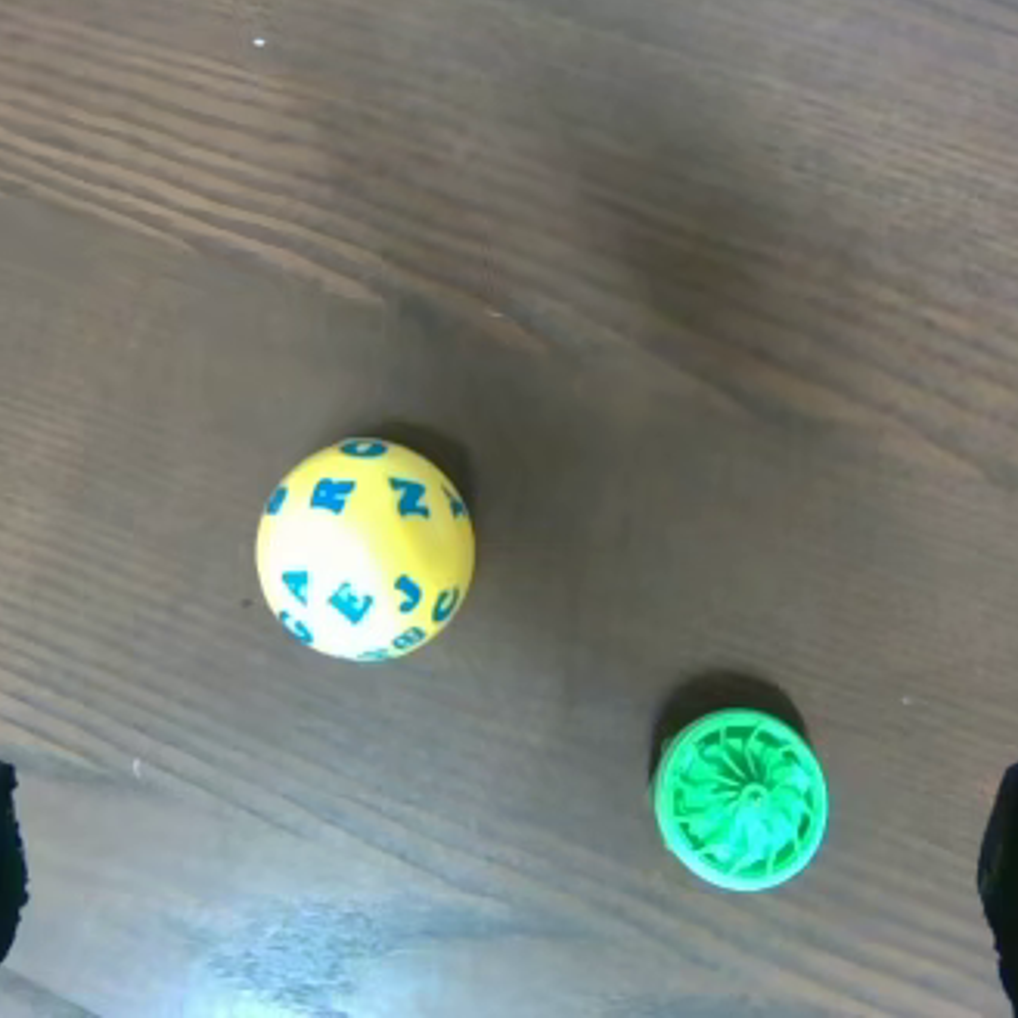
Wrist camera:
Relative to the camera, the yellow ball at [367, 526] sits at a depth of 0.282 m.
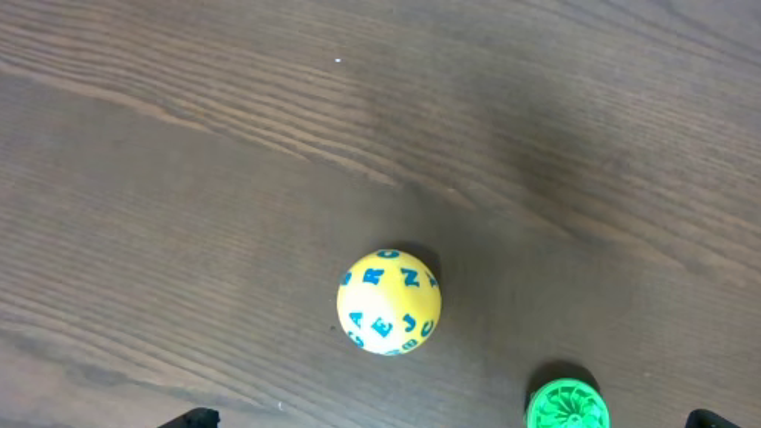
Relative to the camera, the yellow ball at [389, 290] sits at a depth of 0.281 m.
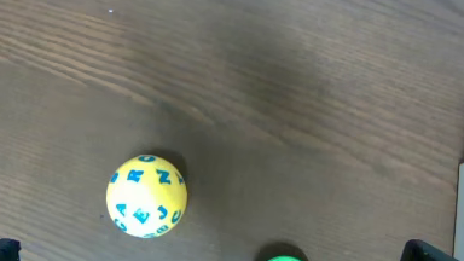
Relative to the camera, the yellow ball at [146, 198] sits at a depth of 0.297 m.
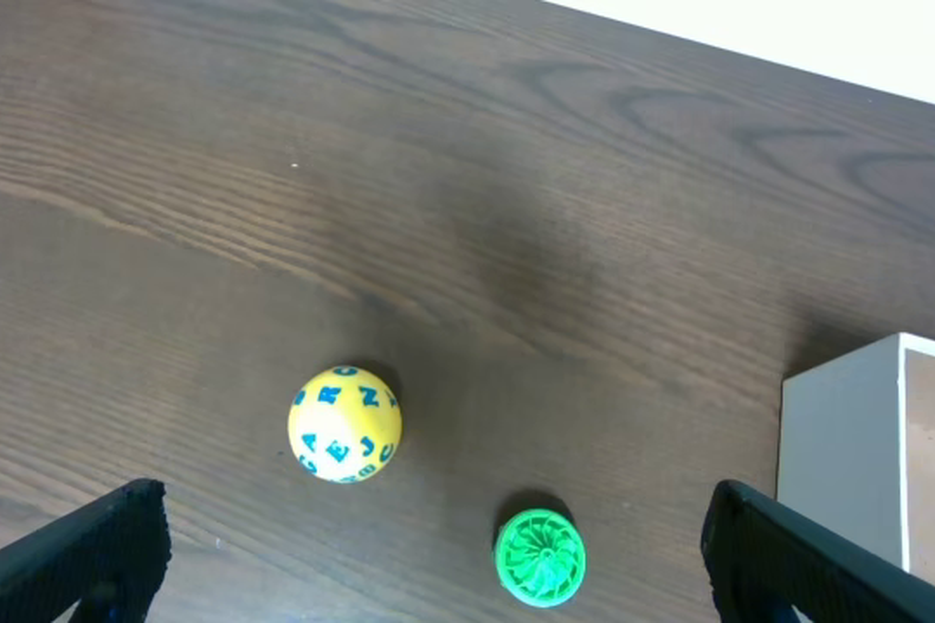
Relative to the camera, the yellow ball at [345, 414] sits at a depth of 0.305 m.
